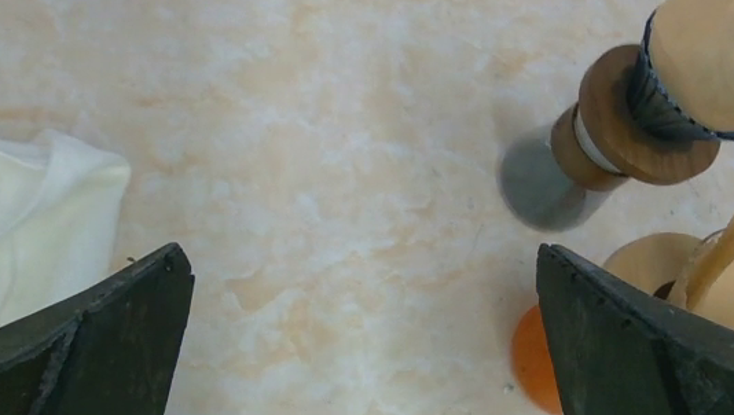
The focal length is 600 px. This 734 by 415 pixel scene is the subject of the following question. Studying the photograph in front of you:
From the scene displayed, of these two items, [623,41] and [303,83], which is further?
[623,41]

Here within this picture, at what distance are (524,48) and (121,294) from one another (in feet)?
1.719

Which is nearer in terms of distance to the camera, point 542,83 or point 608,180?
point 608,180

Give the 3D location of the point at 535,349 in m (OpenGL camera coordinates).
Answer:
(0.127, -0.107, -0.455)

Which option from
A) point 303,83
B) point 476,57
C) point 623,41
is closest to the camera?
point 303,83

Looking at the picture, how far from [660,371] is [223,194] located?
39.1cm

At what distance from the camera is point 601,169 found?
407 mm

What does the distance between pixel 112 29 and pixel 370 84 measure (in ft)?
0.707

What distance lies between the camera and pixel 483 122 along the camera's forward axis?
1.722 ft

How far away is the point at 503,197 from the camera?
50.3 cm

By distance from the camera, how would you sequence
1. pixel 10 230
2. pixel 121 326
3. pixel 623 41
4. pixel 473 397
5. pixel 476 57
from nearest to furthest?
pixel 121 326
pixel 10 230
pixel 473 397
pixel 476 57
pixel 623 41

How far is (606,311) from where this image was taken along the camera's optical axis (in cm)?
10.7

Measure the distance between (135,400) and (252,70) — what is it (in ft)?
1.335

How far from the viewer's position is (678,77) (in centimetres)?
30.7

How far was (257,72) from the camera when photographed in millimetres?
487

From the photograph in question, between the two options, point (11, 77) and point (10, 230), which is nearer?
point (10, 230)

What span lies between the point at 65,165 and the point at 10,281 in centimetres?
7.8

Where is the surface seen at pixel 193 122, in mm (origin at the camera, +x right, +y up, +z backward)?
(-136, 66, -460)

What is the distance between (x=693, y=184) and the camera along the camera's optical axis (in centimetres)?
55.8

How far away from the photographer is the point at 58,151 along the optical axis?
1.197ft

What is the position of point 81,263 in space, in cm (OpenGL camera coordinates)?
(-18.5, -3.6, -38.5)

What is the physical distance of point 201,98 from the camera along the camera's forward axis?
1.536 ft

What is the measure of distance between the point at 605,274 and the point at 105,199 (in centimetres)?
36.6
